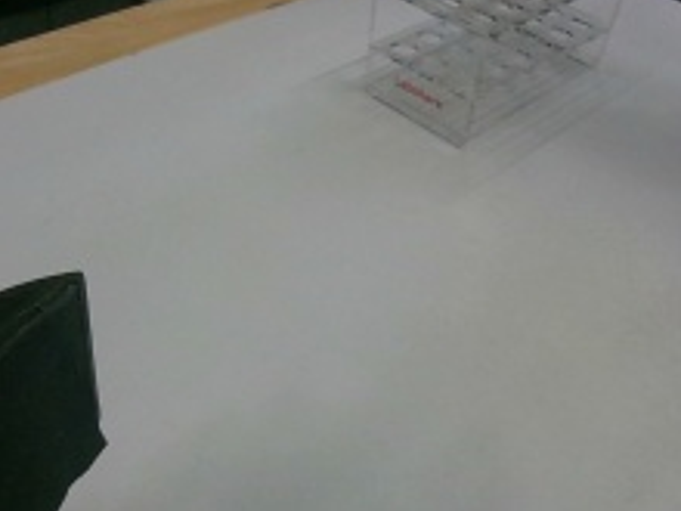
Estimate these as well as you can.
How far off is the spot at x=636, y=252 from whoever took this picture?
It's about 0.339 m away.
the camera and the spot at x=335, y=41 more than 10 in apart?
yes
